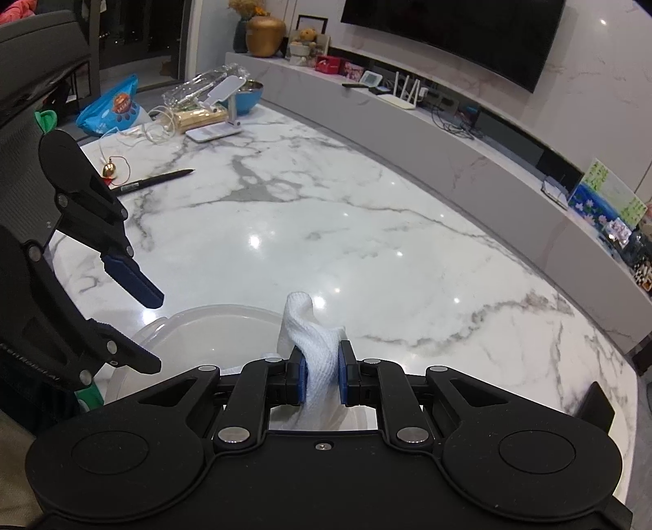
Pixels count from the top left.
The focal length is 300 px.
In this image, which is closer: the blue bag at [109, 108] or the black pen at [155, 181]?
The black pen
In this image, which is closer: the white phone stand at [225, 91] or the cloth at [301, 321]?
The cloth
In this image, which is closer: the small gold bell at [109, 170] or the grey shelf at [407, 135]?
The small gold bell
